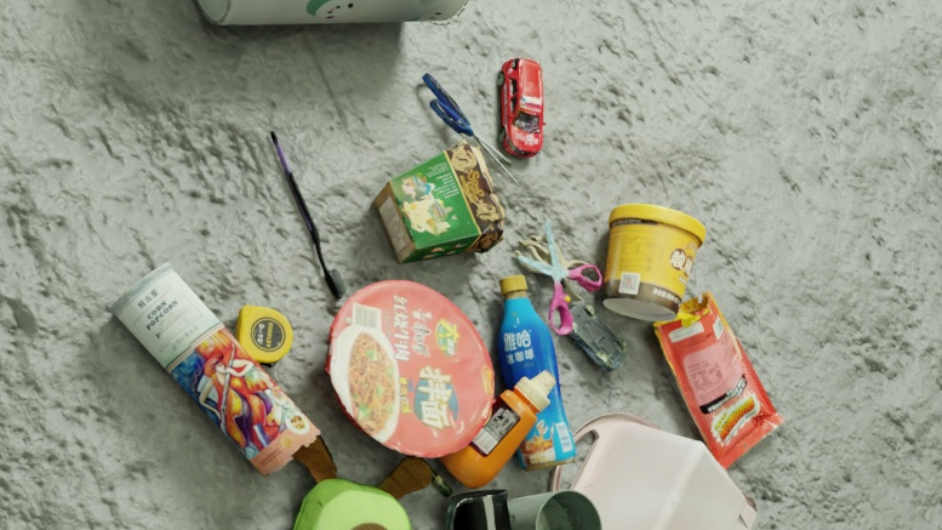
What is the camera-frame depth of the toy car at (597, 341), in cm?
132.4
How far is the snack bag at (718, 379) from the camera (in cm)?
140.0
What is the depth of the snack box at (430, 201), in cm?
120.4
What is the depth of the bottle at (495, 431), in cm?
119.2
